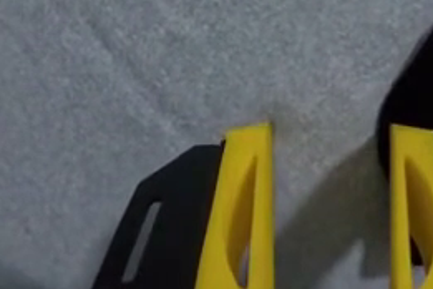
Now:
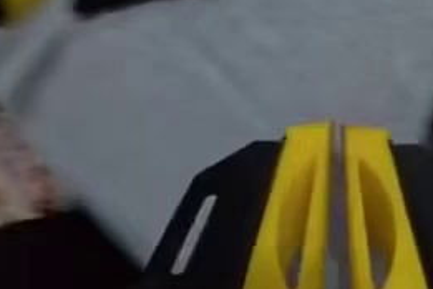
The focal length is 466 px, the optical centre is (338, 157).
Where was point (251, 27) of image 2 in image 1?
[163, 9]
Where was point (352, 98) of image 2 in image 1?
[279, 99]
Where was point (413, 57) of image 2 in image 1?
[350, 61]
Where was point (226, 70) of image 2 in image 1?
[127, 56]
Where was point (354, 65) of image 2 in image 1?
[284, 64]
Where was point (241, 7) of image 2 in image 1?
out of view
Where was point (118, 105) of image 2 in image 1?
out of view
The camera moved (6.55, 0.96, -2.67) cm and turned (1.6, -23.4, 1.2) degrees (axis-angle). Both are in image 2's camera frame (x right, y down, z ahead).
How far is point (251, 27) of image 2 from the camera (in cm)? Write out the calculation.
Match in image 1: (163, 9)
Lens distortion: too large to triangulate
Depth ≈ 30.6 cm
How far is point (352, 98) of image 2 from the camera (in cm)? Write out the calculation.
Match in image 1: (279, 99)
Lens distortion: small
Corrected for the turn = (279, 99) rotated by (-1.6, 23.4, -1.2) degrees = (472, 110)
Shift in x = 472 − 352 = 120 px
Pixels from centre = 472 − 338 = 134 px
Depth = (focal length × move right − pixels from centre × move ahead) ÷ shift = (466 × 6.55 − 134 × (-2.67)) ÷ 120 = (3052.3 − (-357.78)) ÷ 120 = 3410.08 ÷ 120 = 28.4 cm
